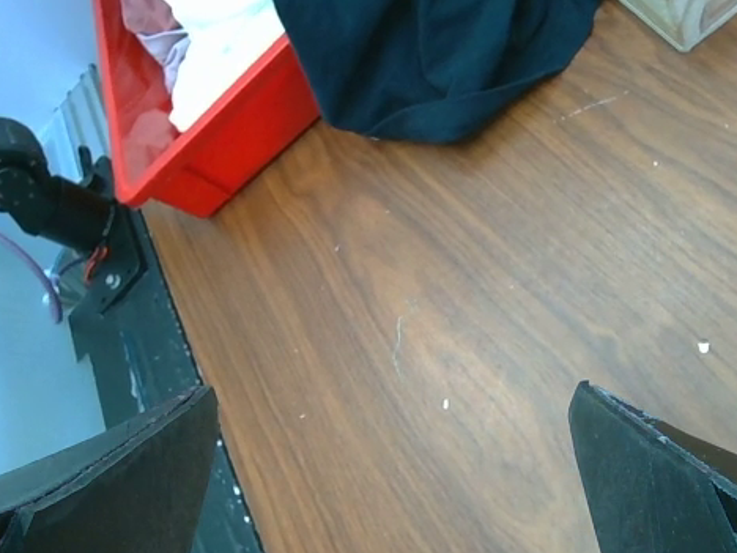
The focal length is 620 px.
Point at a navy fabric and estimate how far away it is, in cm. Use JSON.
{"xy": [419, 35], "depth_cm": 37.2}
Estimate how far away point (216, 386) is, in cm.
47.8
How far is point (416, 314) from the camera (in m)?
0.391
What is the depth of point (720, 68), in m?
0.325
